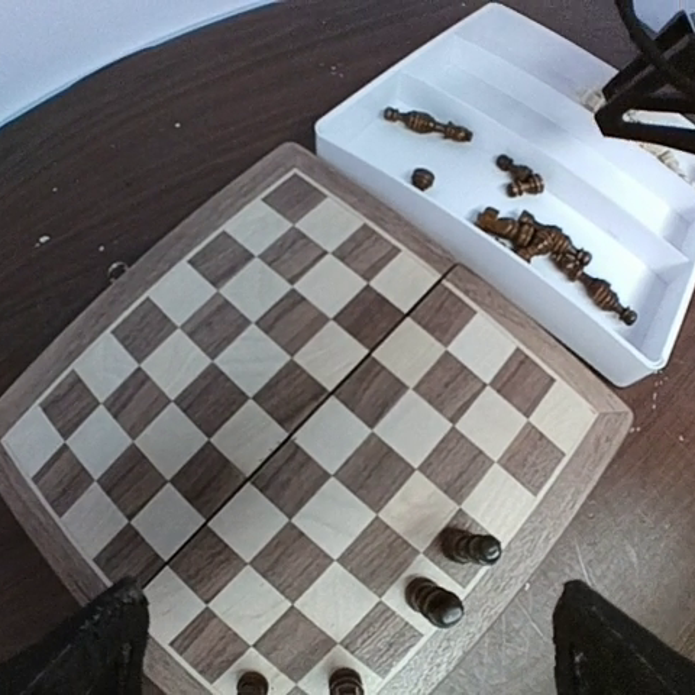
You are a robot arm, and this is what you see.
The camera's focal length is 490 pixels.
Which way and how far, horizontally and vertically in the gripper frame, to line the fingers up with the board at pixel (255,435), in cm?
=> left 4.9cm, then down 4.8cm
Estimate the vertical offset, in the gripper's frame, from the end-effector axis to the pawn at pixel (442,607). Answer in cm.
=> down 7.3cm
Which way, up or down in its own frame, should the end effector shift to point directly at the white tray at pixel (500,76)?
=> up
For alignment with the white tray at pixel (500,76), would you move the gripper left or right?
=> right
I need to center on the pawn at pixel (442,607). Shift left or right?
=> right
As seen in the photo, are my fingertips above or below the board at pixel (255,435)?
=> below
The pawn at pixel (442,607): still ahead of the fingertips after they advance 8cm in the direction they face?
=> no
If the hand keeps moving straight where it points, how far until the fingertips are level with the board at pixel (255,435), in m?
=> 0.143m
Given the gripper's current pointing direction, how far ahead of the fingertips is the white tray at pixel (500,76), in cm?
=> 36.4cm
